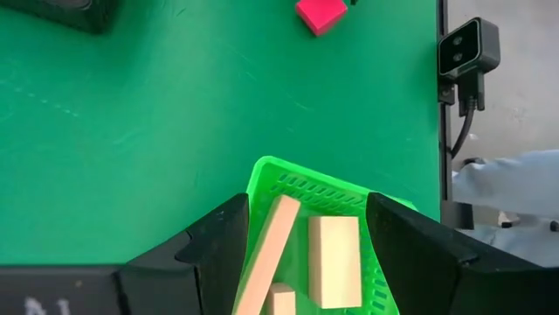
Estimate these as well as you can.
[request] For this image, determine the depth of the point at [213, 49]. (Unit: inches) Return JSON.
[reply] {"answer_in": 9.0}
[request] Where in the image can you see the green basket? Return JSON.
[reply] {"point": [288, 171]}
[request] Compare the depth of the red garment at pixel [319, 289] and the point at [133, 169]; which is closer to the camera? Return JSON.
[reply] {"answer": null}
